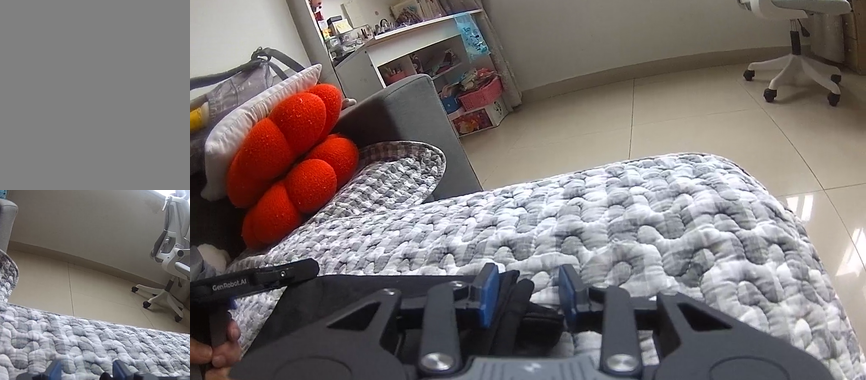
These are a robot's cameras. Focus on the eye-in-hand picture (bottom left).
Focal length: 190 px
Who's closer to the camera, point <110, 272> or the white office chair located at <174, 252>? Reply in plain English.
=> Should be the white office chair located at <174, 252>.
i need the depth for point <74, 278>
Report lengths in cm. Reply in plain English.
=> 171.6 cm from the camera.
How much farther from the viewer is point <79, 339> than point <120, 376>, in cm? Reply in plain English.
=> by 10.6 cm
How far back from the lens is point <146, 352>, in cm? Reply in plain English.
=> I'd estimate 24.7 cm.
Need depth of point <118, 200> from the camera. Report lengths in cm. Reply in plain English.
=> Roughly 197.5 cm.
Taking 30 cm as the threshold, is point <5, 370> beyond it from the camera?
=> no
